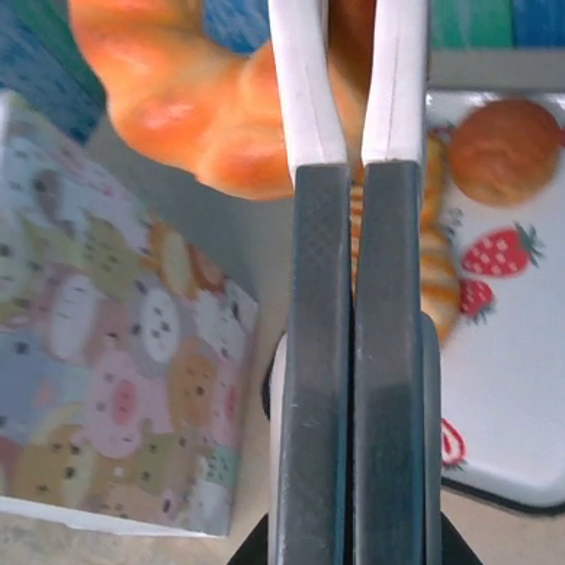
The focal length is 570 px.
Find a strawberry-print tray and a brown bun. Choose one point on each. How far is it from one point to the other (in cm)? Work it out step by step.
Strawberry-print tray: at (557, 267), depth ~ 44.2 cm
Brown bun: at (506, 145), depth ~ 44.8 cm
Offset across the image ~ 10.4 cm
Depth offset = 44.8 - 44.2 = 0.6 cm
Distance = sqrt(offset across the image**2 + depth offset**2) = sqrt(10.4**2 + 0.6**2) = 10.4 cm
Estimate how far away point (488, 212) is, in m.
0.48
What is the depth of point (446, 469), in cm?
40.9
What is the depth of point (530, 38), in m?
0.55
